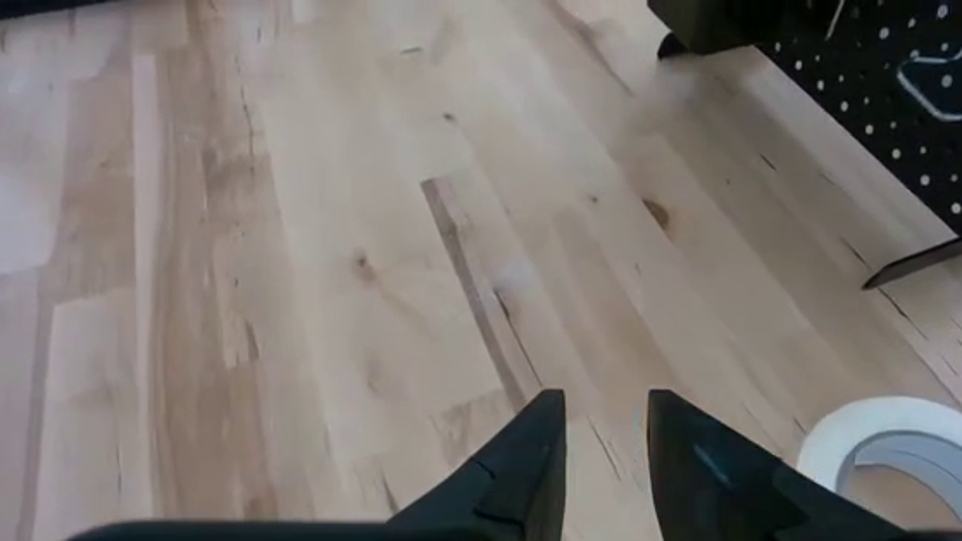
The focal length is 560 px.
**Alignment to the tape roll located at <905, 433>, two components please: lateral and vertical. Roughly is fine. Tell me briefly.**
Shift 14 centimeters to the right and 8 centimeters down.

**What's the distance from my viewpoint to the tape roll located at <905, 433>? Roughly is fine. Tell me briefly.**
Around 24 centimeters.

